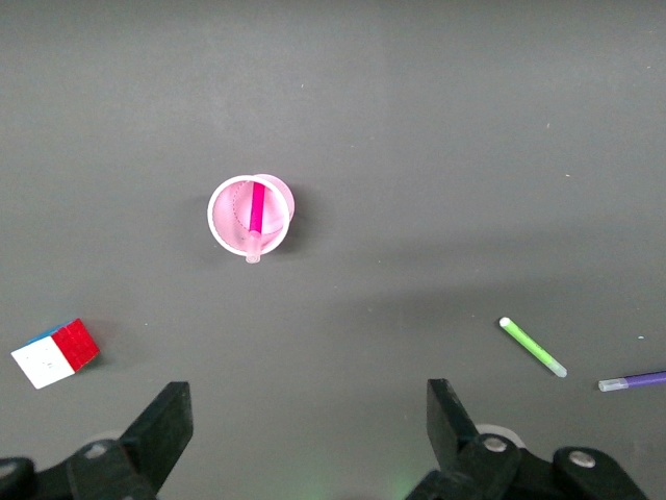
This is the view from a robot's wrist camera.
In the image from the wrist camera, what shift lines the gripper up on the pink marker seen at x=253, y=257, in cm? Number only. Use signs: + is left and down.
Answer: (8.3, -3.3)
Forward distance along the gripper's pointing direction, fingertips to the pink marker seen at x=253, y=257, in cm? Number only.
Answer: 29.3
